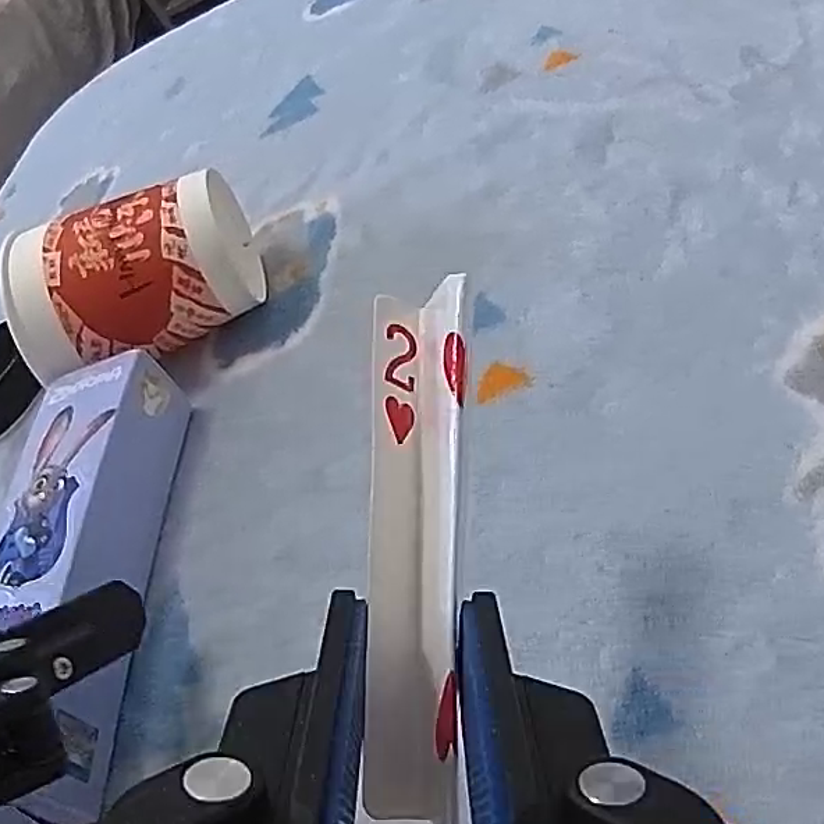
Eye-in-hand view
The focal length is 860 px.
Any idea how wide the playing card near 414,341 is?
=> 1.3 cm.
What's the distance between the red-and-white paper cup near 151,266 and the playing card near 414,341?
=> 16.7 cm.
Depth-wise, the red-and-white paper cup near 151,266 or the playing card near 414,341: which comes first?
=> The playing card.
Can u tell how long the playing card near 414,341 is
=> 7.8 cm.
